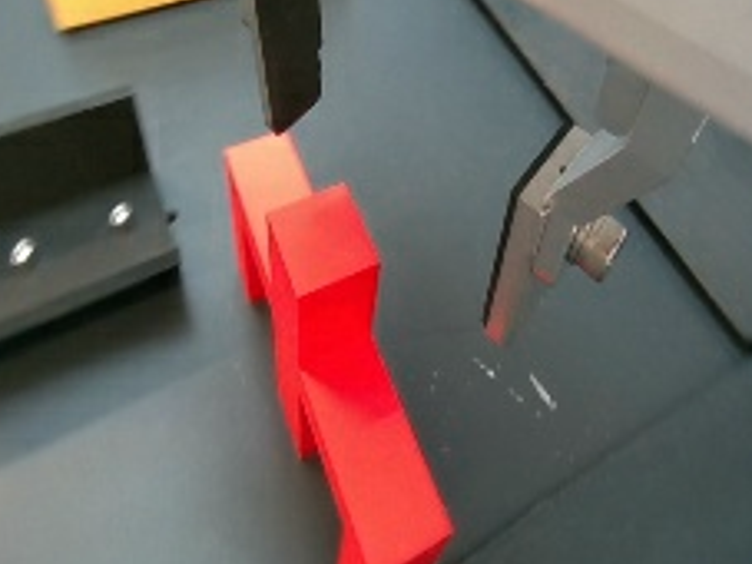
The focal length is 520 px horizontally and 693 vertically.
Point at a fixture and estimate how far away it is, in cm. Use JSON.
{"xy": [48, 230], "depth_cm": 28.2}
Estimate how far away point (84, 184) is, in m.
0.290
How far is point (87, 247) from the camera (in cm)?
27.9
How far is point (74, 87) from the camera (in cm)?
34.2
